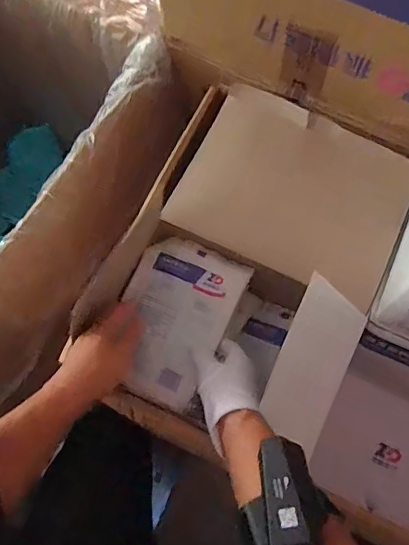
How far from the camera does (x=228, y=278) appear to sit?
560 millimetres

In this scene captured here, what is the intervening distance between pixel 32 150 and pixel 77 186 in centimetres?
54.3

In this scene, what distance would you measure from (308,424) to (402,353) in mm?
159

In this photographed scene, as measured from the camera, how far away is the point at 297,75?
1.954 ft

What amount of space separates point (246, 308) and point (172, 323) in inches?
4.84

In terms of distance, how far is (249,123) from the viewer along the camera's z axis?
561mm

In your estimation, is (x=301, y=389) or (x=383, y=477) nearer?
(x=301, y=389)

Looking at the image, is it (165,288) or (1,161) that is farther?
(1,161)

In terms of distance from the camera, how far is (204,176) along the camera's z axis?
0.56m

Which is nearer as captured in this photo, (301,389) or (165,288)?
(301,389)

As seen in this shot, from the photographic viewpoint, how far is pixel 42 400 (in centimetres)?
37.7

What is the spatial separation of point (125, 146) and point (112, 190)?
60 mm

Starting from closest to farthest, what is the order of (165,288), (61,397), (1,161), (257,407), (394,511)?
1. (61,397)
2. (257,407)
3. (165,288)
4. (394,511)
5. (1,161)

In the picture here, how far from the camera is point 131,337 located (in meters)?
0.46

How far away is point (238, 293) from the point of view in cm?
55.3

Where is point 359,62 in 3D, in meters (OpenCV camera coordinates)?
(0.172, -0.231, 0.536)

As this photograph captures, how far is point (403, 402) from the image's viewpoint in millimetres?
730

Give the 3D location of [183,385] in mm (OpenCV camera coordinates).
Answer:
(-23, 123, 506)

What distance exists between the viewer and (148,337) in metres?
0.52

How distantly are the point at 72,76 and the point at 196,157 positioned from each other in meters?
0.60

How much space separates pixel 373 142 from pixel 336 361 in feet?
0.91

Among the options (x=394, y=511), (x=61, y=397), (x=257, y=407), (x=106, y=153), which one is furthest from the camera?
(x=394, y=511)

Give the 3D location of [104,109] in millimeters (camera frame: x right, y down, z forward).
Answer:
(-127, -204, 605)
